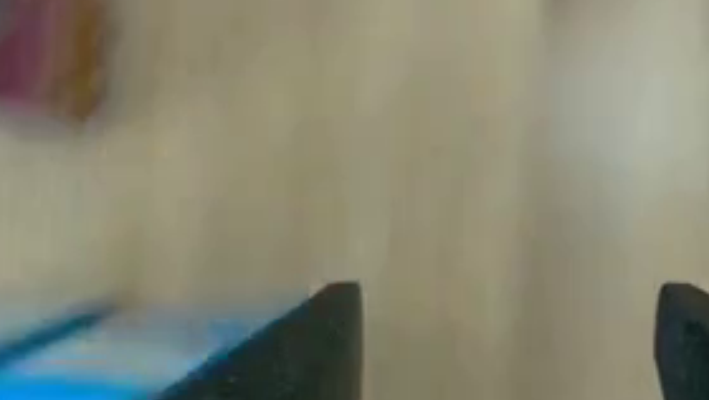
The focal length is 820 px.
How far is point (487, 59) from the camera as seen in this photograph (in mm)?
276

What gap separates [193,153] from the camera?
0.289m

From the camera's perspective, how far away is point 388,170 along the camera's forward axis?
0.923 feet

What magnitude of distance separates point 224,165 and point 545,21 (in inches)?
5.36

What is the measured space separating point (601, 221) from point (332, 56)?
0.124 m

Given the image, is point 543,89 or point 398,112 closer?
point 398,112

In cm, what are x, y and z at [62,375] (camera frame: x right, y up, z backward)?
(-5.9, -3.6, -17.5)

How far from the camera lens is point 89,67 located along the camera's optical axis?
0.257 m

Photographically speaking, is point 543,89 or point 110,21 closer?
point 110,21

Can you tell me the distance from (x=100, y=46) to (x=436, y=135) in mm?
111

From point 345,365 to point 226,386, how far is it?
18 mm

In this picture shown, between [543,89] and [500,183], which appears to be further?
[543,89]

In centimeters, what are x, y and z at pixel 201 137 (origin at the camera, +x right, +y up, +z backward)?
(-5.2, 2.2, -28.9)

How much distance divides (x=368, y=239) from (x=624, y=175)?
0.108m

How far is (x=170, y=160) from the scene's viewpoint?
290 millimetres

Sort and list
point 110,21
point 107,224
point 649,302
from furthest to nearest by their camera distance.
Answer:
point 649,302, point 107,224, point 110,21

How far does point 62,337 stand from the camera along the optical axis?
0.834ft

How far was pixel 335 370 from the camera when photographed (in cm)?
8.8

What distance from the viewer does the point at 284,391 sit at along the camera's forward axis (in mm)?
75

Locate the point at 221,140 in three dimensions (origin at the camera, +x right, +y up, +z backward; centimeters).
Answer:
(-4.5, 2.1, -28.8)

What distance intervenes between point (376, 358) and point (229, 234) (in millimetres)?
66

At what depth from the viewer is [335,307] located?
0.322 ft

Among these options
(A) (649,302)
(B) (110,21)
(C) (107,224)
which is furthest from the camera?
(A) (649,302)
